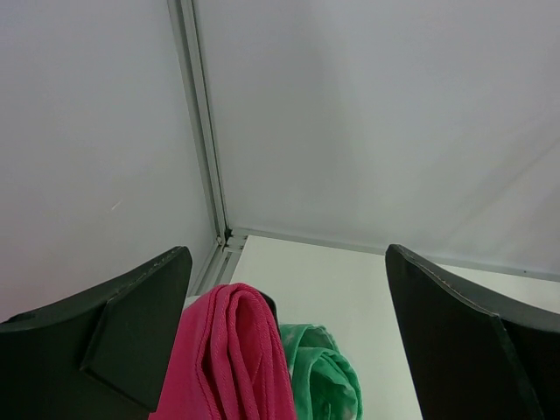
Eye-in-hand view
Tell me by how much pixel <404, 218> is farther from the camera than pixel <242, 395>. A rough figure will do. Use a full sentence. Along the optical axis, pixel <404, 218> lies beyond pixel <242, 395> by 0.41 m.
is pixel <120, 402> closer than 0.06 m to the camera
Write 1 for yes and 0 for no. 0
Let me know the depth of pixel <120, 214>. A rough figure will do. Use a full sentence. The scene depth at pixel <120, 214> is 0.42 m.
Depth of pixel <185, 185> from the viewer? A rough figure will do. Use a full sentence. From the look of it, pixel <185, 185> is 0.58 m from the camera.
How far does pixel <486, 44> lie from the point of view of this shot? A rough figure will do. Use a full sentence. The scene depth at pixel <486, 44> is 0.44 m.
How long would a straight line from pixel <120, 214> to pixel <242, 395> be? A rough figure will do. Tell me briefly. Straight-line distance, pixel <120, 214> to pixel <242, 395>: 0.28 m.
